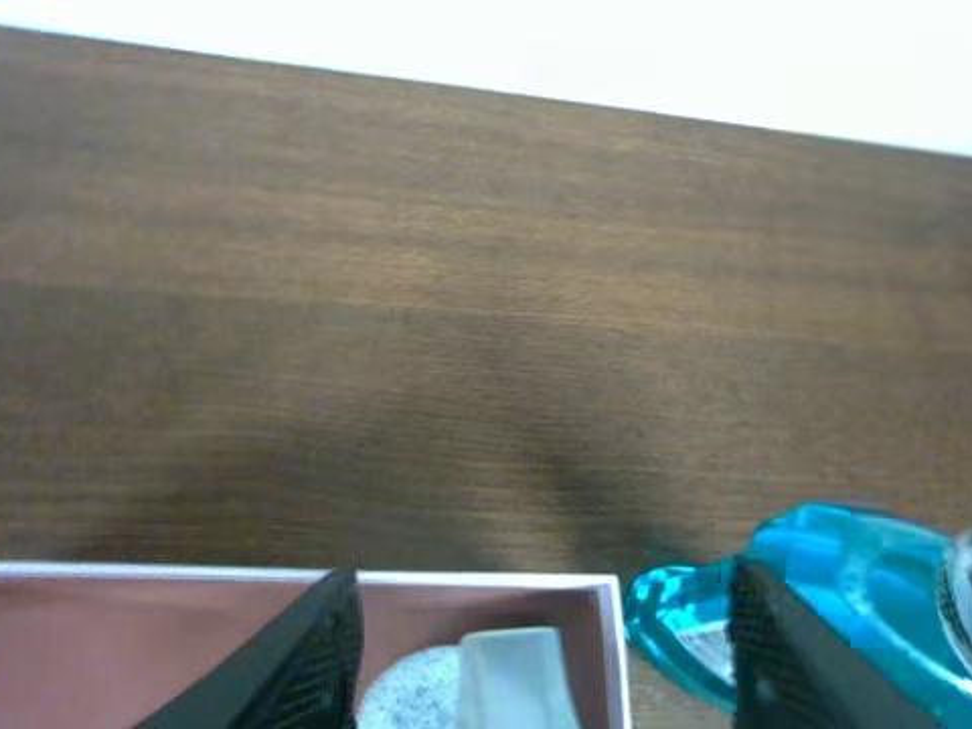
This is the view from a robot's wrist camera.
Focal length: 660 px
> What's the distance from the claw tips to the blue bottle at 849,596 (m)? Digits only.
0.079
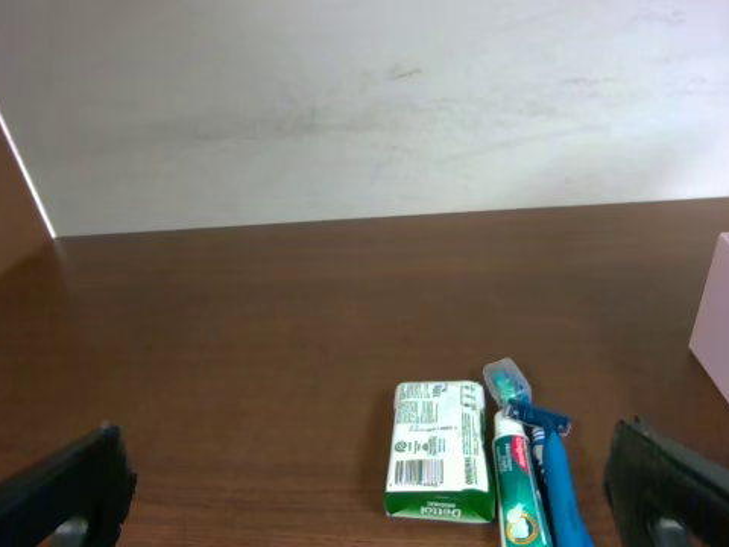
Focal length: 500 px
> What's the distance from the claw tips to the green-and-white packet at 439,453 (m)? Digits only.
0.184
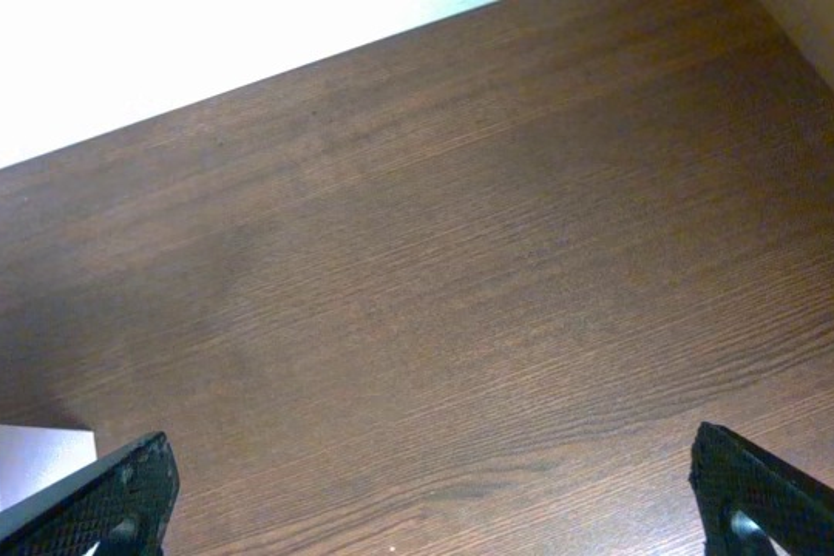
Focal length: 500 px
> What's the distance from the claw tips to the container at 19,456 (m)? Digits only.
0.336
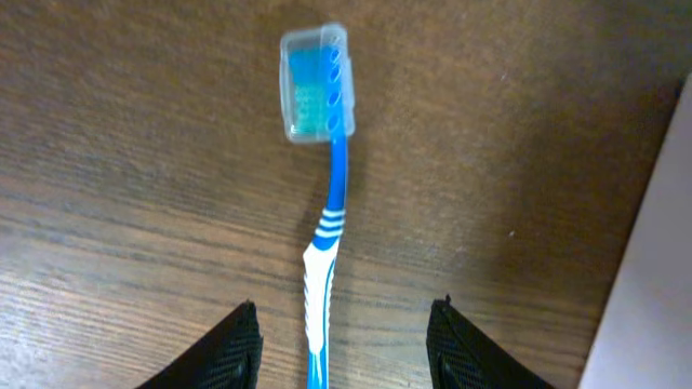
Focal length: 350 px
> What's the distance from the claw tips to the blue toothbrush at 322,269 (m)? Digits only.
0.037
